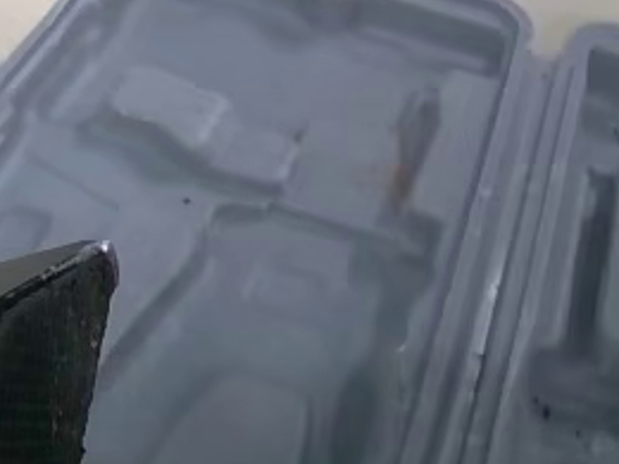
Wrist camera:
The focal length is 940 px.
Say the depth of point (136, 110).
22.6cm
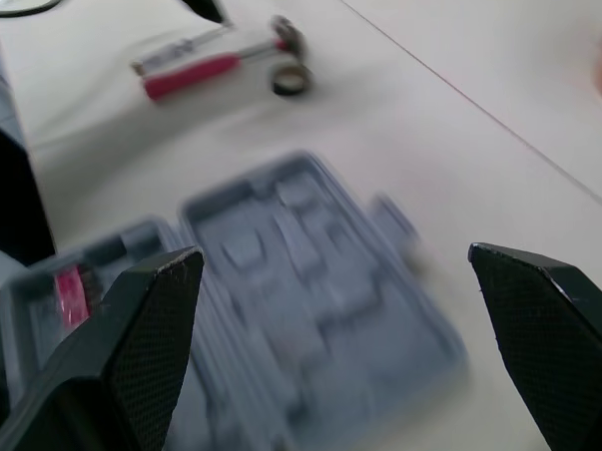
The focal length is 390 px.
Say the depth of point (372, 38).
45.9cm
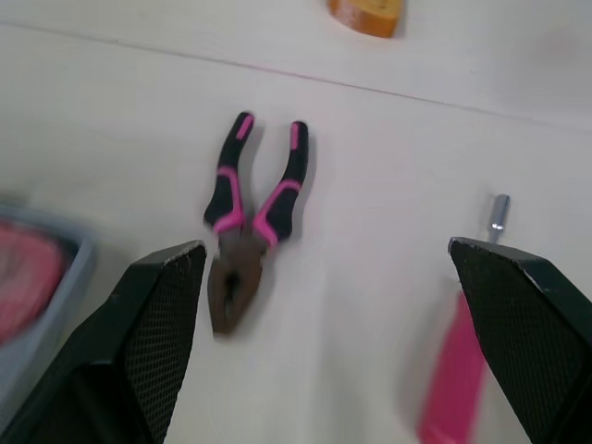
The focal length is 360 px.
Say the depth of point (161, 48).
29.2cm
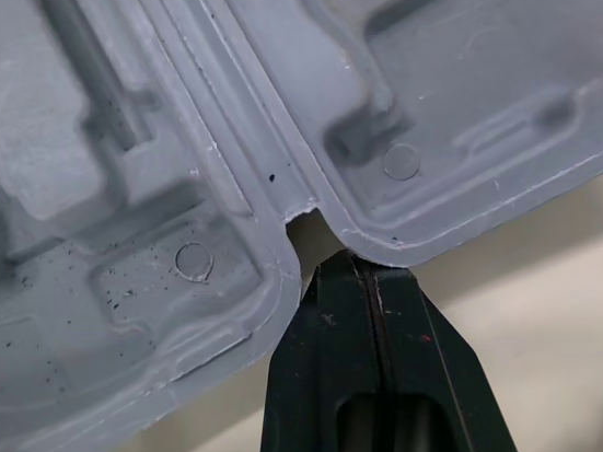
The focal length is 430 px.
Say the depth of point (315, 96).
8.6cm
